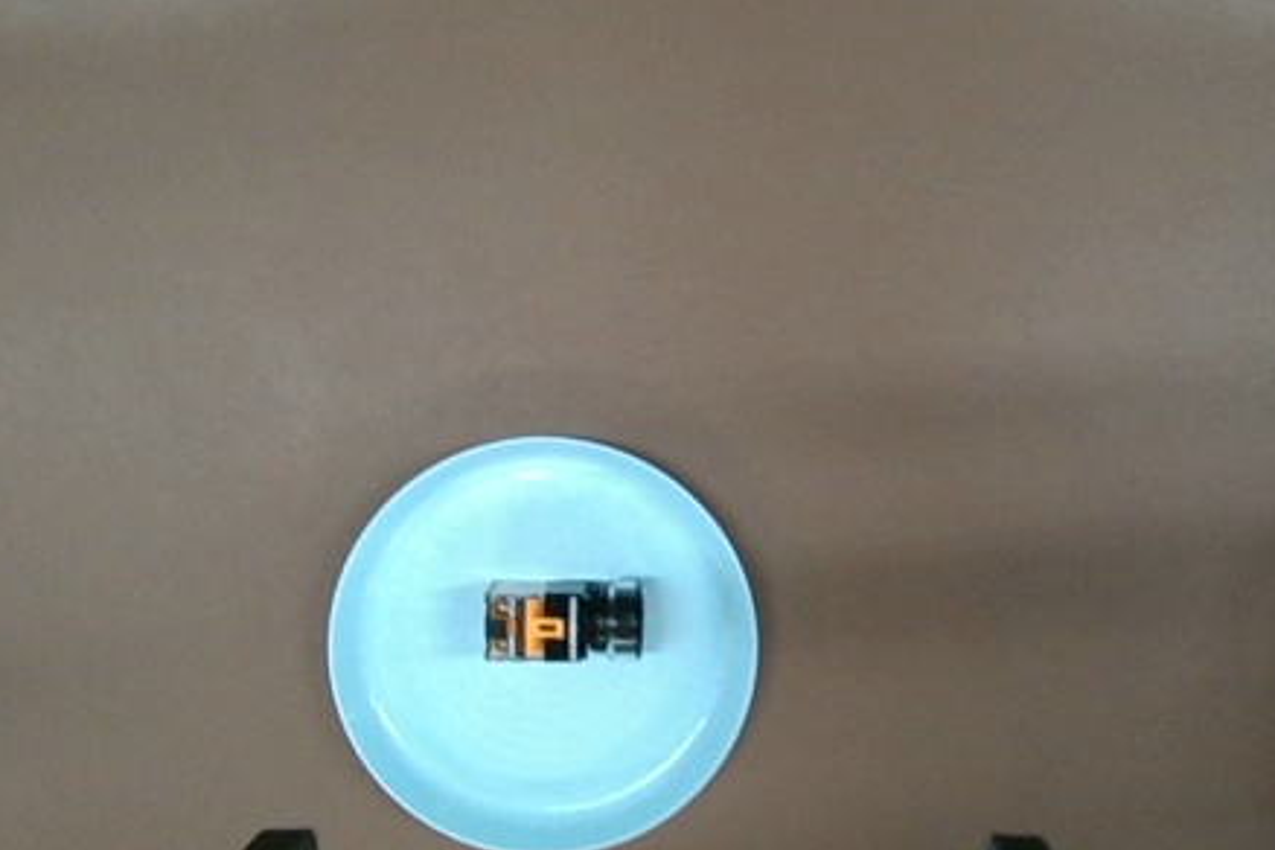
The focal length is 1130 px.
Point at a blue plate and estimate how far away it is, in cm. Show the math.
Location: (519, 761)
Endpoints: (330, 646), (755, 646)
Size in pixels = 755 - 330 = 425 px
Physical size ~ 18.5 cm
Distance = focal length * physical size / size in pixels = 1130 * 18.5 / 425 = 49.2 cm
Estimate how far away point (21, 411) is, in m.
0.489
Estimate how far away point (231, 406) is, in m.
0.495
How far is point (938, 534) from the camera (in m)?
0.519
